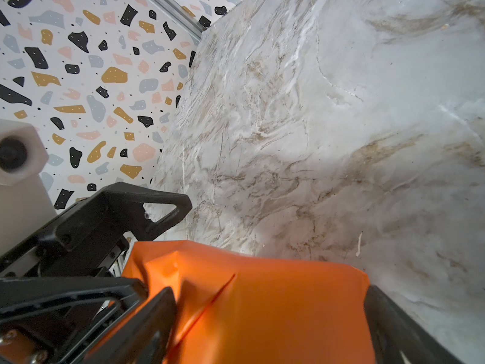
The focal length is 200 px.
Distance from the end of the fingers to the creased paper located at <268, 314>, please. Report lengths in m. Answer: 0.011 m
